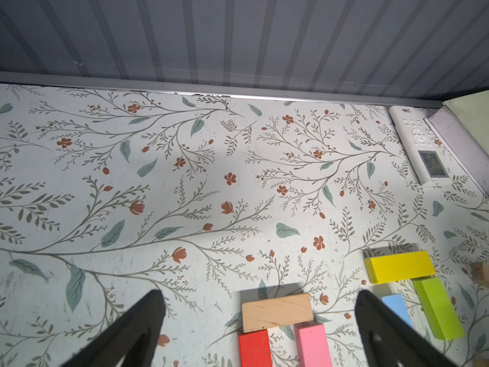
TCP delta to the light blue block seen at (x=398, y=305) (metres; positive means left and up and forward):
-0.16, -0.14, 0.09
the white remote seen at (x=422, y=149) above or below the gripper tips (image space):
above
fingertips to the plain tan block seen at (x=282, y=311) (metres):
0.14
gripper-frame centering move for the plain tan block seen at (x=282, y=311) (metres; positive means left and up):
-0.02, -0.12
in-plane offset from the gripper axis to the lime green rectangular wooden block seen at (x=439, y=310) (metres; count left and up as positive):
-0.22, -0.15
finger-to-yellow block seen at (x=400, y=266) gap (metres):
0.25
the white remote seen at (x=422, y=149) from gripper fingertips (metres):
0.40
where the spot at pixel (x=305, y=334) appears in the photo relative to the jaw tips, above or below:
below
